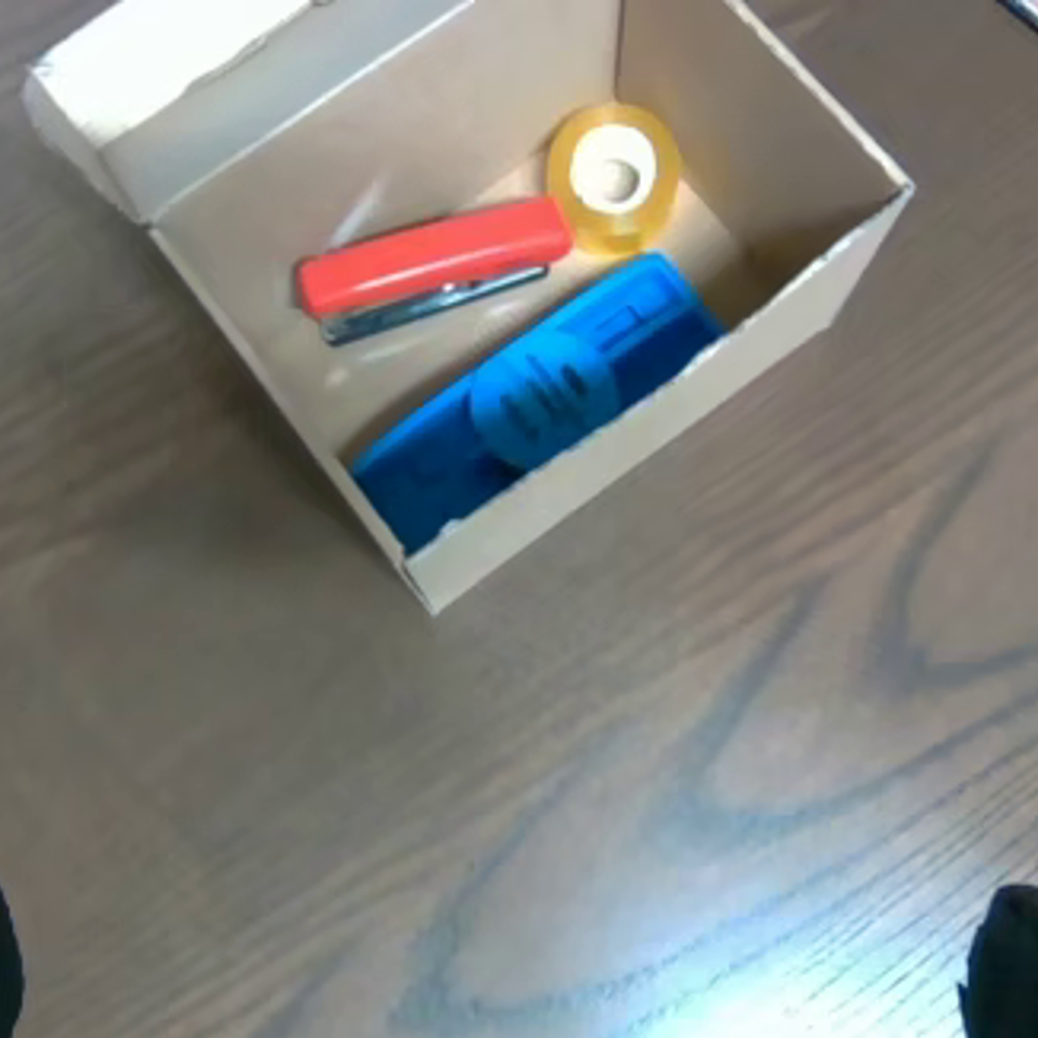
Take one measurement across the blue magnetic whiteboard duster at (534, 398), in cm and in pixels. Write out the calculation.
True size ≈ 14.1 cm
Edge pixels: (375, 508), (692, 290)
Size in pixels = √((692 - 375)² + (508 - 290)²) = 385 px
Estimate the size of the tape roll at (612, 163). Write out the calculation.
True size ≈ 6.1 cm
Edge pixels: (614, 103), (614, 253)
Size in pixels = 253 - 103 = 150 px
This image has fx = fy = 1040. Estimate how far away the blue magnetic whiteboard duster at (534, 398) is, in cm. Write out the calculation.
Distance = focal length × true size / size in pixels = 1040 × 14.1 / 385 = 38.1 cm
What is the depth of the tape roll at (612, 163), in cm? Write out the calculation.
Distance = focal length × true size / size in pixels = 1040 × 6.1 / 150 = 42.3 cm
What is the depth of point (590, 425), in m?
0.369
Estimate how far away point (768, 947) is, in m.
0.356
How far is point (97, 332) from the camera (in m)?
0.416
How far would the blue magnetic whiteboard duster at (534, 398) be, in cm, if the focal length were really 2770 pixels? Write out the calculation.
Distance = focal length × true size / size in pixels = 2770 × 14.1 / 385 = 101.4 cm
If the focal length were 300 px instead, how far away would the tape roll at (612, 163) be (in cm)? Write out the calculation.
Distance = focal length × true size / size in pixels = 300 × 6.1 / 150 = 12.2 cm
